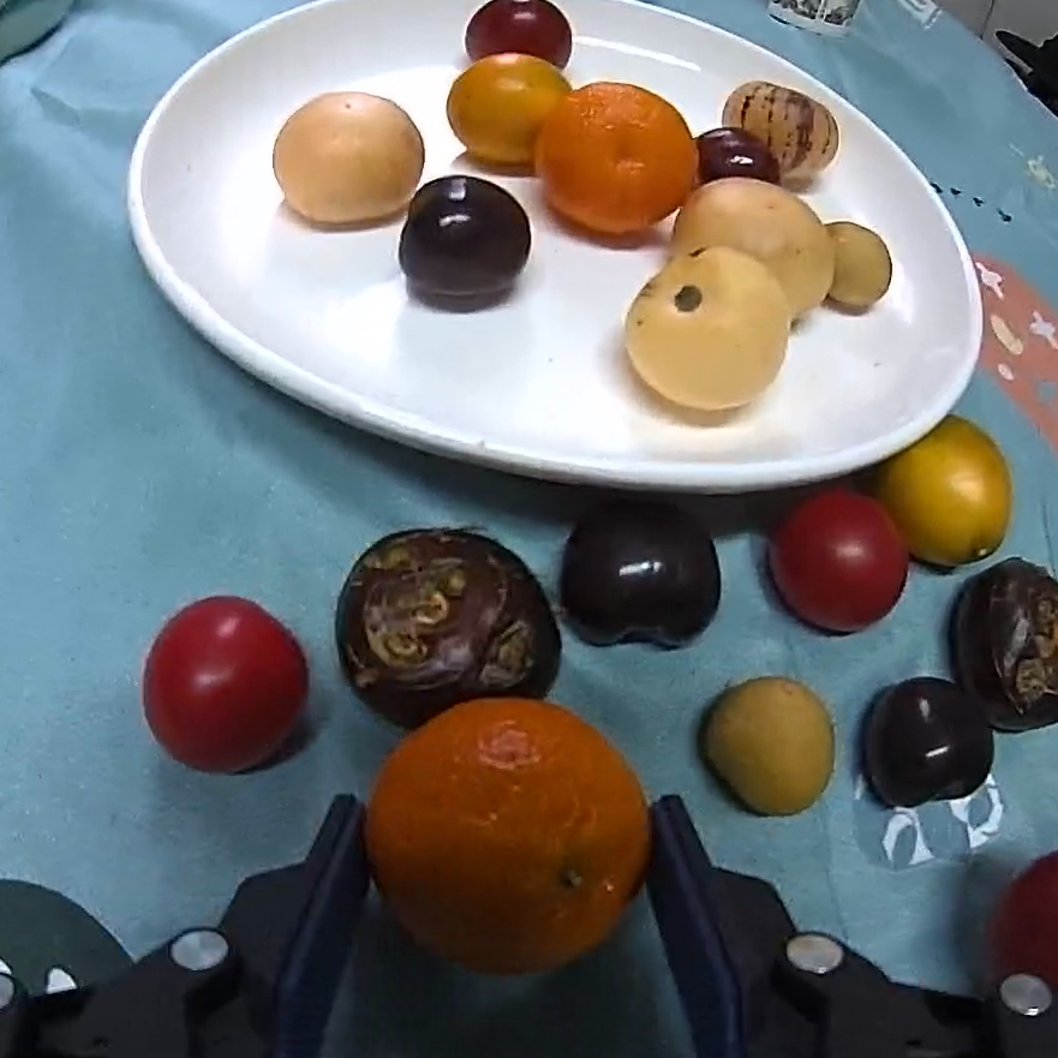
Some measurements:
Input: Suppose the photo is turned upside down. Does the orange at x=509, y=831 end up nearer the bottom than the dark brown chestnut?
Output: no
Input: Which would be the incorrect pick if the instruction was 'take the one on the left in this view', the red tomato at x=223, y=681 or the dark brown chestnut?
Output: the dark brown chestnut
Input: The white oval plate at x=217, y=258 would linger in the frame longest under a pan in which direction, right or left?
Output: left
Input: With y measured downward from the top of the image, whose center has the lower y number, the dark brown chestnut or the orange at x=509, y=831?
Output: the dark brown chestnut
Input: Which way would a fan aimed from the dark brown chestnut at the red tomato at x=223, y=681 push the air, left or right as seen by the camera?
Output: left
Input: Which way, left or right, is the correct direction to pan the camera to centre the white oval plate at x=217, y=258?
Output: left
